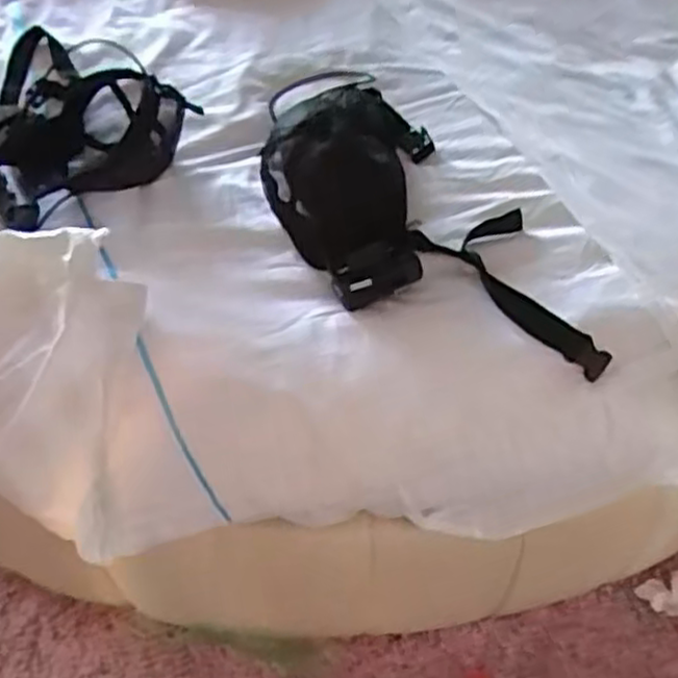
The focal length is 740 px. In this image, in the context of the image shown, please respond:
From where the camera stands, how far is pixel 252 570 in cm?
96.8

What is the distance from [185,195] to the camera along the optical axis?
0.974 metres

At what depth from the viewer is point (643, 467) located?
0.867 metres

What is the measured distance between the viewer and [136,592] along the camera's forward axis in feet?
3.443

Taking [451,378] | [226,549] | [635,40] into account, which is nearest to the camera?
[451,378]

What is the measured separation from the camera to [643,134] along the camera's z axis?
3.166ft

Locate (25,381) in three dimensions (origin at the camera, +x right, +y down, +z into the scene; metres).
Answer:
(-0.343, 0.047, 0.804)

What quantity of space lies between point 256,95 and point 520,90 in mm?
369

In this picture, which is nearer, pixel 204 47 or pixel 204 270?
pixel 204 270

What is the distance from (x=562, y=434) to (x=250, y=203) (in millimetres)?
476

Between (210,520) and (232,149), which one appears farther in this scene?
(232,149)

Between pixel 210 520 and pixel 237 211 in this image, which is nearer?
pixel 210 520

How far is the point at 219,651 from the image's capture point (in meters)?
1.120

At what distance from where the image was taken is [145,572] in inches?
38.62

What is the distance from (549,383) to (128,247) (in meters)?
0.519

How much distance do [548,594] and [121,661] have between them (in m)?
0.637

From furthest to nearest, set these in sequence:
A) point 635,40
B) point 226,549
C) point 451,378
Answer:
point 635,40 → point 226,549 → point 451,378

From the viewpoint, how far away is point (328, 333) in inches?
33.02

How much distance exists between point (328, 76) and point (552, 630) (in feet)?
2.913

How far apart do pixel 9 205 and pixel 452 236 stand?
558mm

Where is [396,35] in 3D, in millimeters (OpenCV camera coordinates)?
(88, -468, 1137)

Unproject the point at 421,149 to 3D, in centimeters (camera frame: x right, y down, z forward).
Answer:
(11.0, -25.4, 99.3)

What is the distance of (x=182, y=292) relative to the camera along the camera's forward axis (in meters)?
0.853
